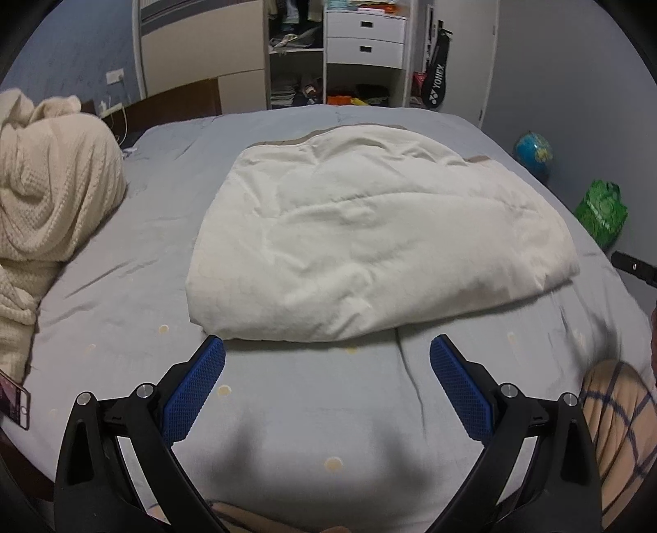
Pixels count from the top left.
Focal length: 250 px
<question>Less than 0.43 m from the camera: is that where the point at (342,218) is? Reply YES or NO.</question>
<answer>YES.</answer>
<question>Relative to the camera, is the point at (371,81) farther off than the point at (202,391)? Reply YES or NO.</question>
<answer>YES.</answer>
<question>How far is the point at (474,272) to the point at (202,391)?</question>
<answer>About 0.241 m.</answer>
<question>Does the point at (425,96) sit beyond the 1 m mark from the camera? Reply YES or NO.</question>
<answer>YES.</answer>
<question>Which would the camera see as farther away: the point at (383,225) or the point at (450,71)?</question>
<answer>The point at (450,71).</answer>
